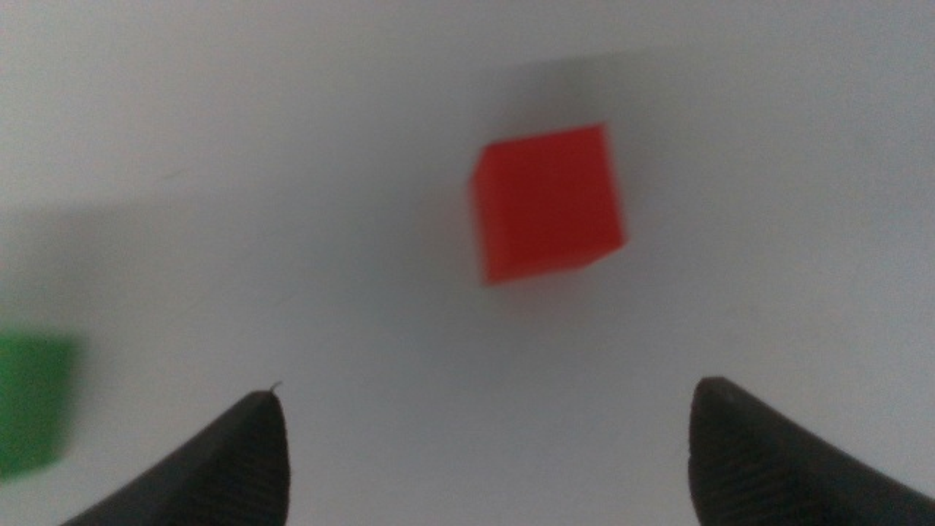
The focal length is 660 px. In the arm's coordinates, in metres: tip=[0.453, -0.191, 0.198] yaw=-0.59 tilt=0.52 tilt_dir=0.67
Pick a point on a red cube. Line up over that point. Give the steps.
Red cube: pixel (550, 218)
Spot straight below the gripper: (410, 385)
Offset right in the image ≈ 0.051 m
Offset up in the image ≈ 0.066 m
Image right, in the arm's axes = (cos(yaw), sin(yaw)) = (cos(-0.59), sin(-0.59)) = (0.831, -0.556)
Image up, in the arm's axes = (-sin(yaw), cos(yaw)) = (0.556, 0.831)
Move = offset right × image right + offset up × image up = 0.051 × (0.831, -0.556) + 0.066 × (0.556, 0.831) = (0.079, 0.026) m
New position = tip + move = (0.453, -0.191) + (0.079, 0.026) = (0.532, -0.165) m
Length of the move = √(0.079² + 0.026²) = 0.083 m
Lined up before moving (within 0.02 m)? 0.083 ≥ 0.02, so no
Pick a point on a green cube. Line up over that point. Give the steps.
Green cube: pixel (37, 352)
Spot straight below the gripper: (410, 385)
Offset right in the image ≈ -0.156 m
Offset up in the image ≈ 0.019 m
Image right, in the arm's axes = (cos(yaw), sin(yaw)) = (cos(-0.59), sin(-0.59)) = (0.831, -0.556)
Image up, in the arm's axes = (-sin(yaw), cos(yaw)) = (0.556, 0.831)
Move = offset right × image right + offset up × image up = -0.156 × (0.831, -0.556) + 0.019 × (0.556, 0.831) = (-0.119, 0.103) m
New position = tip + move = (0.453, -0.191) + (-0.119, 0.103) = (0.334, -0.088) m
Length of the move = √((-0.119)² + 0.103²) = 0.157 m
Lined up before moving (within 0.02 m)? 0.157 ≥ 0.02, so no
